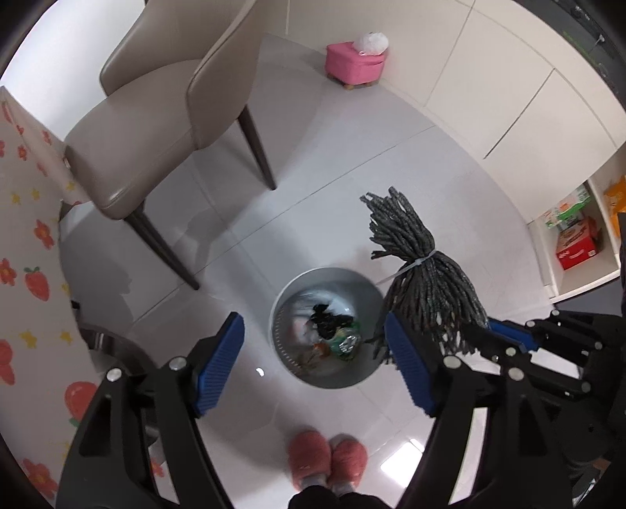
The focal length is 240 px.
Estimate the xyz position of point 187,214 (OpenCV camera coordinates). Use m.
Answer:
(-0.451, -0.142, 0.763)

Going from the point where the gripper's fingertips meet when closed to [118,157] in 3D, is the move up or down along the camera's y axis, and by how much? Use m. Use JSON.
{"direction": "up", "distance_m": 0.202}

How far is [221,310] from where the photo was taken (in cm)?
66.3

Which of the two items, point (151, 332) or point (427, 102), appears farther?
point (427, 102)

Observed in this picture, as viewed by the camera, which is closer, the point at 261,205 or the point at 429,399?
the point at 429,399

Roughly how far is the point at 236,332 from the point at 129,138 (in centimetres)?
43.5

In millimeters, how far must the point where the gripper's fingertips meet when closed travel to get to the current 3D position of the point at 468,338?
119

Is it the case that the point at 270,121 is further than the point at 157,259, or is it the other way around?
the point at 270,121

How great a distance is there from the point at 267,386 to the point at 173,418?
65.0 cm

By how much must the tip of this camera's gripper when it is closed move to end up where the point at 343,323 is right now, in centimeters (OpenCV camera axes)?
(8.1, 15.4, 50.2)

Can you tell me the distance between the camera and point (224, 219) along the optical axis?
0.77 m

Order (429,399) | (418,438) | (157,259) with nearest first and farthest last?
(429,399) → (418,438) → (157,259)

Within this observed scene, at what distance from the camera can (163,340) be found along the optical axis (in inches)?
24.15

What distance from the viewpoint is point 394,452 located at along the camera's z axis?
535mm

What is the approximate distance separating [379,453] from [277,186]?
971 millimetres

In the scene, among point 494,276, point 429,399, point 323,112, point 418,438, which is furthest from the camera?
point 323,112

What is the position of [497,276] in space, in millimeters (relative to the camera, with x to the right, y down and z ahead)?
(766, 94, 786)

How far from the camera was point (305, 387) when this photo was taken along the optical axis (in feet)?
1.99

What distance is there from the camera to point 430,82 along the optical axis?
91.5cm

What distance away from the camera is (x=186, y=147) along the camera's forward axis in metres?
0.34

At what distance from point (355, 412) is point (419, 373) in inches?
26.34

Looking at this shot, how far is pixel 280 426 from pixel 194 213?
749 mm

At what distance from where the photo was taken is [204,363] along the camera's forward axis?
7.3cm

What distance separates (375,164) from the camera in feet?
2.98

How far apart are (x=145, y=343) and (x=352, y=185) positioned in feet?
3.01

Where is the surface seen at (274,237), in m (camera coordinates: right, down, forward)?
(-0.126, -0.053, 0.757)

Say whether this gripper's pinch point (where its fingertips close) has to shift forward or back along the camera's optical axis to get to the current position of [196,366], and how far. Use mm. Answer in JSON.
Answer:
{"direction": "back", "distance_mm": 60}
